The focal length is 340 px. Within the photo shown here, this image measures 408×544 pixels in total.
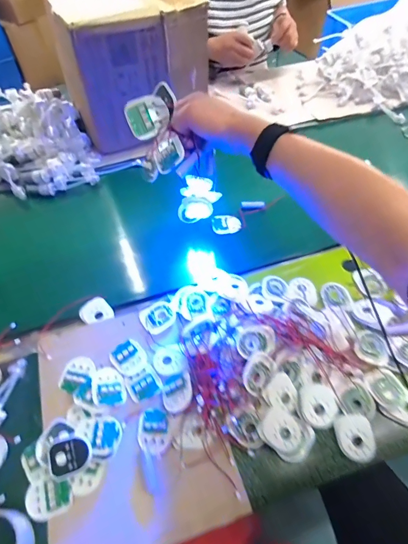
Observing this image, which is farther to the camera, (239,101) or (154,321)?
(239,101)

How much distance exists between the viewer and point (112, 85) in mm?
748

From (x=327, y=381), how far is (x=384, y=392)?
0.281 ft

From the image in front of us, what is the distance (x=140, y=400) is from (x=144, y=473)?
9.7 centimetres

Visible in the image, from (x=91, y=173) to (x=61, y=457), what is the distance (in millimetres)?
596

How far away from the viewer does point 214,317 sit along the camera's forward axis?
54.2cm

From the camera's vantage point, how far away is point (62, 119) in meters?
0.826

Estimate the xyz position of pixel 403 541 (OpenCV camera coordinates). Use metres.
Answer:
(0.327, 0.443, 0.541)

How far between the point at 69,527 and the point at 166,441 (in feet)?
0.502

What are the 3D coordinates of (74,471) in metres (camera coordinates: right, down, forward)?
(-0.171, 0.265, 0.434)

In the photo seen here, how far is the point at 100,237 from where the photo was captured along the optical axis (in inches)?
34.98

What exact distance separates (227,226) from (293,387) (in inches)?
14.04

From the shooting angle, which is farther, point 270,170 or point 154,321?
point 154,321

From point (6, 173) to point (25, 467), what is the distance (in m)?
0.628

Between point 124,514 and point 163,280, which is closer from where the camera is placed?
point 124,514

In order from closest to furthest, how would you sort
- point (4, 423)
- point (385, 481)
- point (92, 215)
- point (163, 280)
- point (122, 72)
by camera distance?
1. point (4, 423)
2. point (385, 481)
3. point (122, 72)
4. point (92, 215)
5. point (163, 280)

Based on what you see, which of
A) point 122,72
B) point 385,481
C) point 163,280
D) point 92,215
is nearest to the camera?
point 385,481

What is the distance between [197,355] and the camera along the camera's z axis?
491 millimetres

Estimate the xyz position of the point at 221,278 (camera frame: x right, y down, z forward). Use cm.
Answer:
(3.3, 1.3, 62.1)

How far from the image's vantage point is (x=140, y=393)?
19.62 inches

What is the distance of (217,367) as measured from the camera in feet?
1.601

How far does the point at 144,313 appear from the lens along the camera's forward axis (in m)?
0.575

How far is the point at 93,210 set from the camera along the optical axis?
2.824 ft
